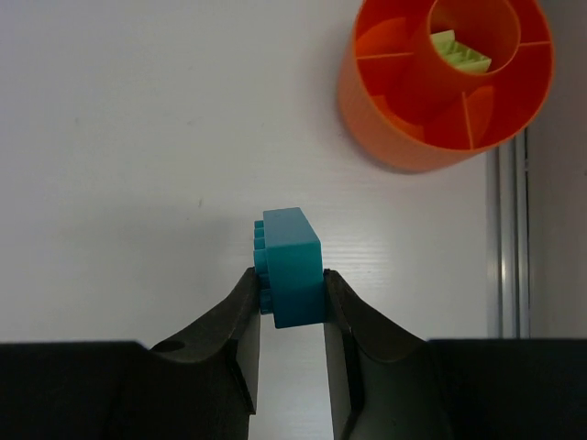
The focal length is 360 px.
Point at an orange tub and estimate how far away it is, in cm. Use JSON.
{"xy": [420, 114], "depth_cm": 30.0}
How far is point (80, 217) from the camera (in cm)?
31.5
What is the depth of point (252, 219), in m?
0.327
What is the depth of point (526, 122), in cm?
25.7
